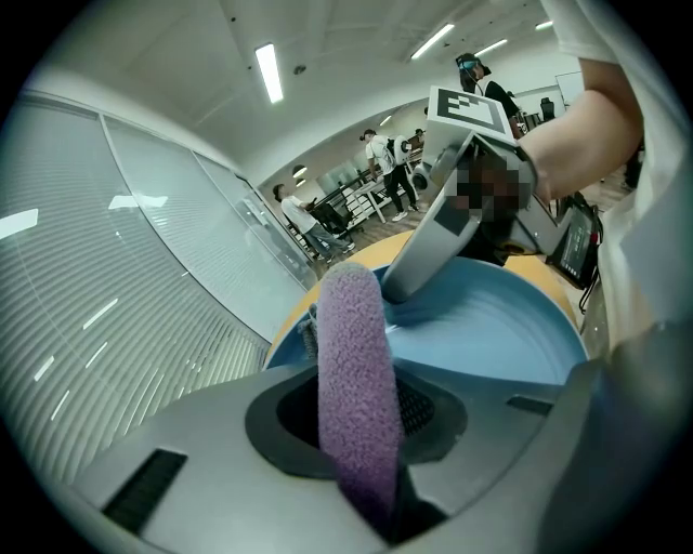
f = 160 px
further back: pixel 357,381 or pixel 270,141 ... Pixel 270,141.
depth at pixel 257,328 ... 0.759 m.
Distance (pixel 212,361, pixel 302,276) ... 1.843 m.
distance from camera to pixel 212,361 ... 0.436 m.
camera proximity pixel 222,161 vs pixel 208,199 ... Pixel 208,199.
